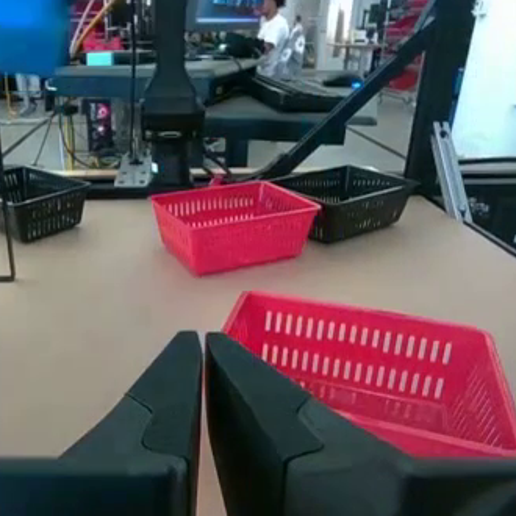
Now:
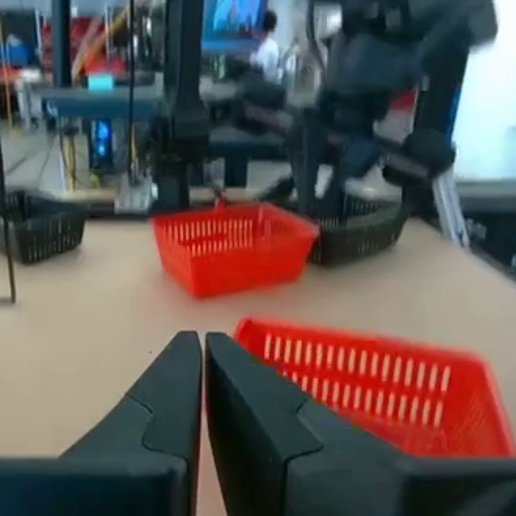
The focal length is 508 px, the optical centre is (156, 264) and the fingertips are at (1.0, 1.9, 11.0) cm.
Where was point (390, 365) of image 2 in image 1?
[392, 340]
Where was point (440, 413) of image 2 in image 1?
[441, 386]
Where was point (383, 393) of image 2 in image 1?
[385, 367]
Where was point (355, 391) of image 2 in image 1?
[356, 365]
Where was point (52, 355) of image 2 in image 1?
[53, 333]
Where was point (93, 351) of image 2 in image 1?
[93, 328]
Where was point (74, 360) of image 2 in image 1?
[75, 337]
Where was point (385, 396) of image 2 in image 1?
[386, 370]
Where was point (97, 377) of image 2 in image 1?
[98, 354]
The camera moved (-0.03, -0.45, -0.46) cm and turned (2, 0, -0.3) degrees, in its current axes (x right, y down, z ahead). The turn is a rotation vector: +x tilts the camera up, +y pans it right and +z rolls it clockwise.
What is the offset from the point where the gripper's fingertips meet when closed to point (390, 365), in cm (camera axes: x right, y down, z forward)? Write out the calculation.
Match in image 1: (392, 340)
Lens distortion: small
Corrected for the turn = (392, 340) rotated by (-2, 0, 0.3) degrees = (393, 359)
Parallax in y = 359 - 365 = -6 px, too small to triangulate
Estimated depth ≈ 30.1 cm
Right of the camera = (x - centre x) · depth / focal length = (390 - 156) · 30.1 / 508 = 13.9 cm
Down from the camera = (y - centre y) · depth / focal length = (365 - 264) · 30.1 / 508 = 6.0 cm
From the fingertips = (right, down, depth) - fingertips = (13.9, 6.0, 30.1) - (1.0, 1.9, 11.0) = (12.9, 4.1, 19.1) cm
Between the fingers? no
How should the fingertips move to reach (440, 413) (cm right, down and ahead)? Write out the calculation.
Match in image 1: (441, 386)
Lens distortion: small
Corrected for the turn = (441, 386) rotated by (-2, 0, 0.3) degrees = (443, 406)
Parallax in y = 406 - 413 = -7 px, too small to triangulate
Estimated depth ≈ 29.4 cm
Right of the camera ≈ 16.6 cm
Down from the camera ≈ 8.7 cm
From the fingertips = (right, down, depth) - fingertips = (16.6, 8.7, 29.4) - (1.0, 1.9, 11.0) = (15.6, 6.8, 18.4) cm
Between the fingers? no
